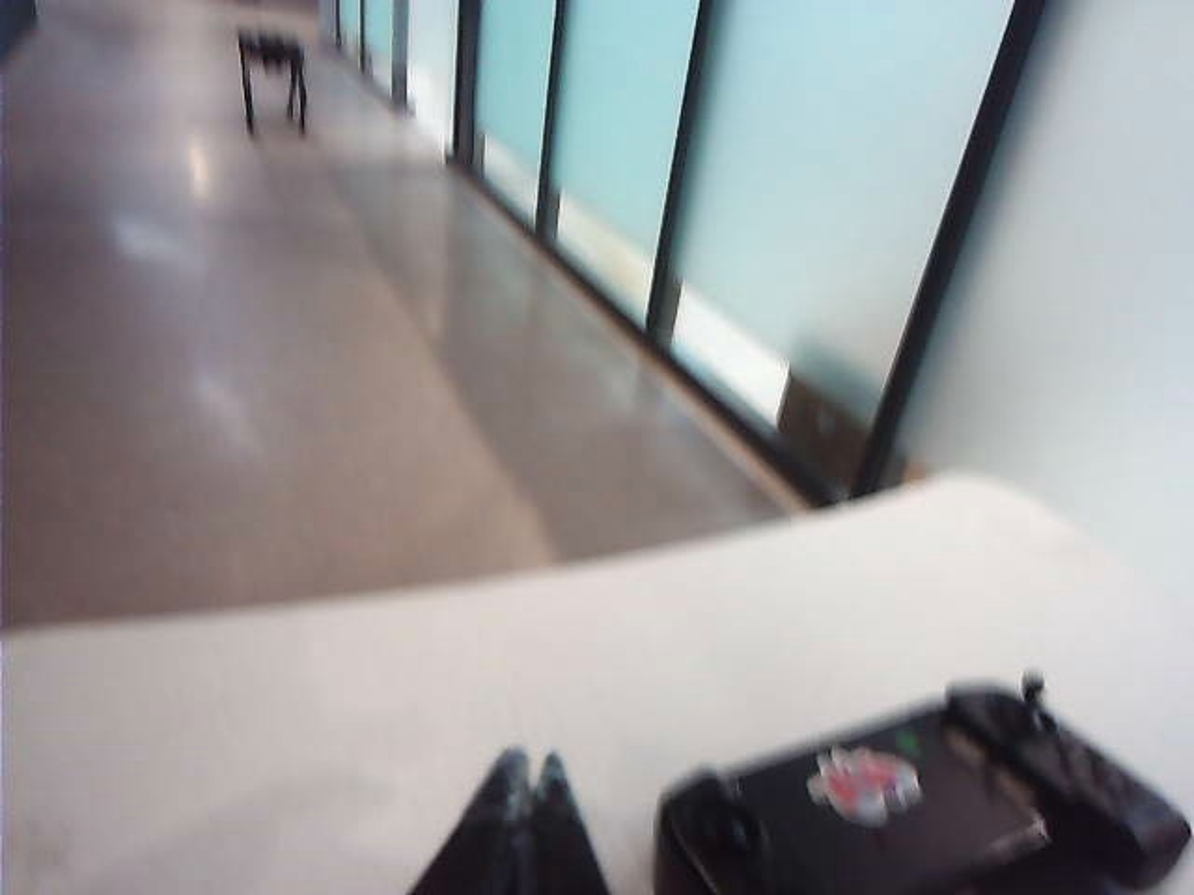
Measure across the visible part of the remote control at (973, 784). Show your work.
True size ~ 20.1 cm
Opposite edges: (680, 784), (1146, 784)
Size in pixels = 1146 - 680 = 466 px
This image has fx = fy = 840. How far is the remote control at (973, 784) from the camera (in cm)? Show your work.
Depth = focal length * true size / size in pixels = 840 * 20.1 / 466 = 36.2 cm
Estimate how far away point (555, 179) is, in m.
3.294
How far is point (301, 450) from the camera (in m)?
1.883
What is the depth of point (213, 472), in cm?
176.2
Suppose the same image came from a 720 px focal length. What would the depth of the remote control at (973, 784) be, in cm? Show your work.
Depth = focal length * true size / size in pixels = 720 * 20.1 / 466 = 31.1 cm
